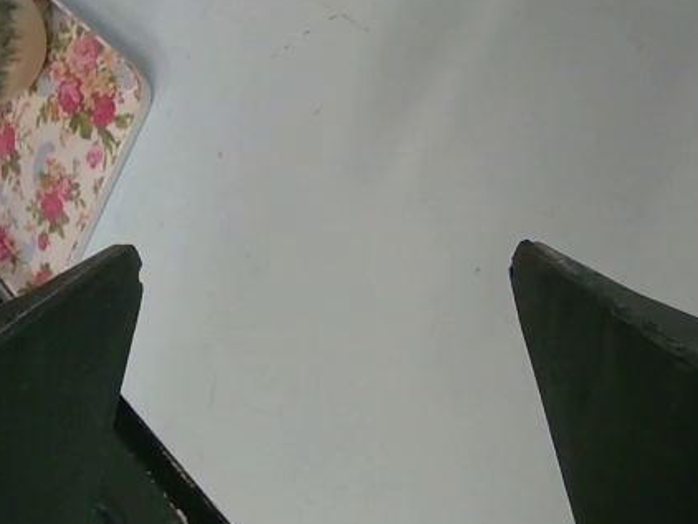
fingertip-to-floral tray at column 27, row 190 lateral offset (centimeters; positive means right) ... -23.9
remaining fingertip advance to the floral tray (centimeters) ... 23.6
